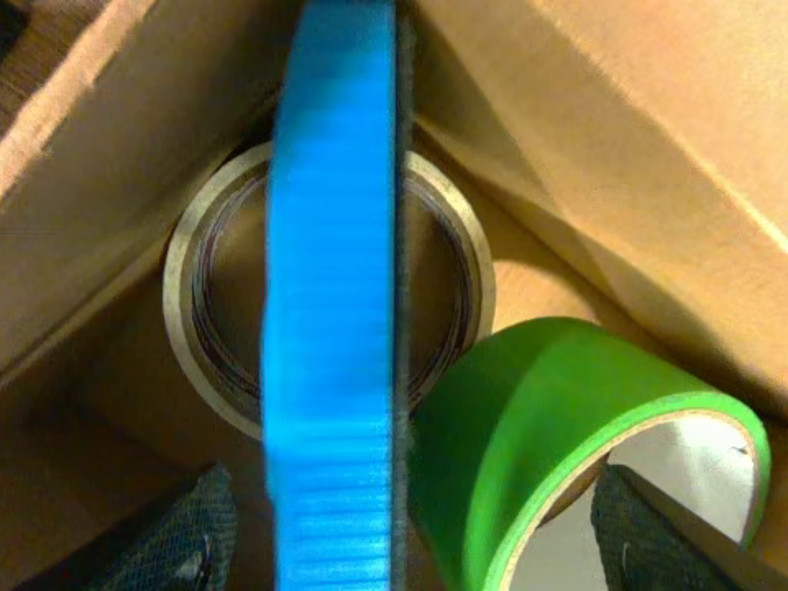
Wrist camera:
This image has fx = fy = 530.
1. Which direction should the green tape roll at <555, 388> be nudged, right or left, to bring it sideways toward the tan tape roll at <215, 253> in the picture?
left
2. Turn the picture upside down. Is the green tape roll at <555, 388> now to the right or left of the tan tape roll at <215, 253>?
left
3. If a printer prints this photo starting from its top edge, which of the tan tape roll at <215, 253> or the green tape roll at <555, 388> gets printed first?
the tan tape roll
